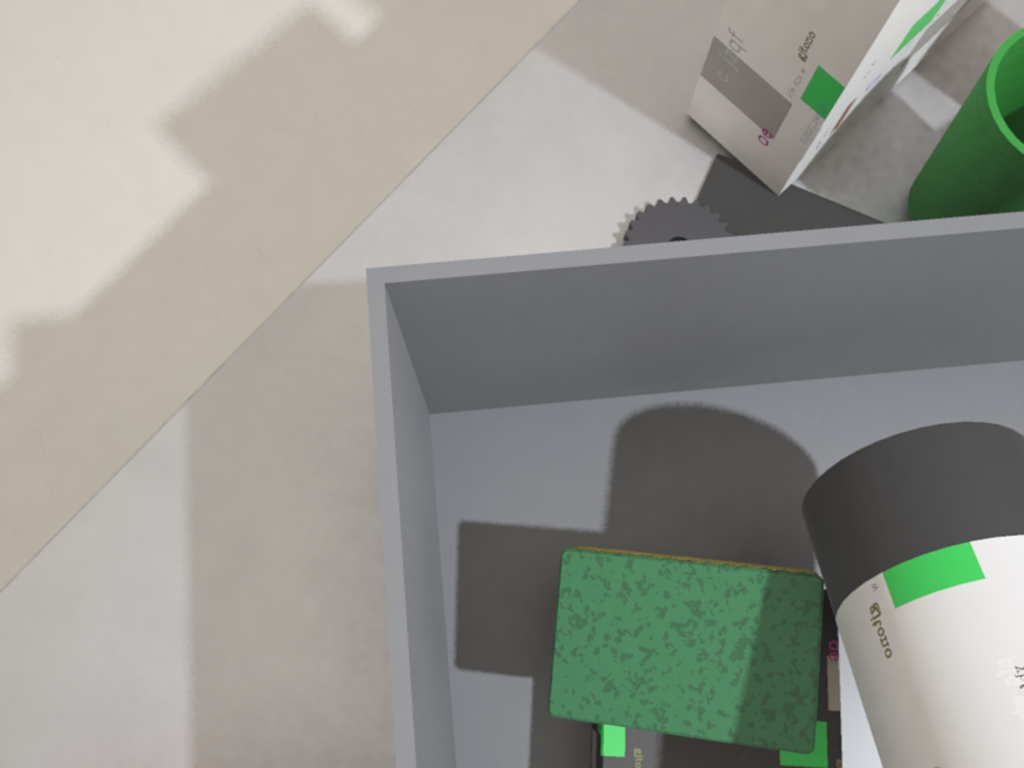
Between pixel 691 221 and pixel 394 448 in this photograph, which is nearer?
pixel 394 448

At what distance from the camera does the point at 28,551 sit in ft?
3.679

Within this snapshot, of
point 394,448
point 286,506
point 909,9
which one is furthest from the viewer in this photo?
point 286,506

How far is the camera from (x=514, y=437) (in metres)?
0.431

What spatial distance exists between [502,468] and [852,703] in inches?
6.87

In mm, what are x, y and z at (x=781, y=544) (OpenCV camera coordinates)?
(115, 69, 420)

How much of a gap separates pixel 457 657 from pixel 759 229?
0.777 feet

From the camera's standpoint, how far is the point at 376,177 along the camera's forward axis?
124.0 centimetres

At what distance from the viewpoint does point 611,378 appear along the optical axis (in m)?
0.401

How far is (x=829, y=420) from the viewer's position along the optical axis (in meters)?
0.433

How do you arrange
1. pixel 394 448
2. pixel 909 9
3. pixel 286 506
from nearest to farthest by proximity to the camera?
pixel 394 448, pixel 909 9, pixel 286 506

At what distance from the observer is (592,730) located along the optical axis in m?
0.394

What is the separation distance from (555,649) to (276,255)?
0.956 metres

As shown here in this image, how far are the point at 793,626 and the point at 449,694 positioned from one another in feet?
0.474

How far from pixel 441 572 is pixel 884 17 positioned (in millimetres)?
269

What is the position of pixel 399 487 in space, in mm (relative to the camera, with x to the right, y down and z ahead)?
(-30, 28, 262)

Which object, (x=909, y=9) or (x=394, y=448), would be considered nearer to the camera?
(x=394, y=448)

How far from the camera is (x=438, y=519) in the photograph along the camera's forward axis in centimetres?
42.1

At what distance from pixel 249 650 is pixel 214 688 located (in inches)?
0.80

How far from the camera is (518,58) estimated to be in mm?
1283

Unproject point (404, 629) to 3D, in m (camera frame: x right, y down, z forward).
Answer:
(-0.027, 0.062, 0.248)

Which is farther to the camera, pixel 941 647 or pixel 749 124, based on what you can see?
pixel 749 124

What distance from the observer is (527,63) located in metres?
0.480
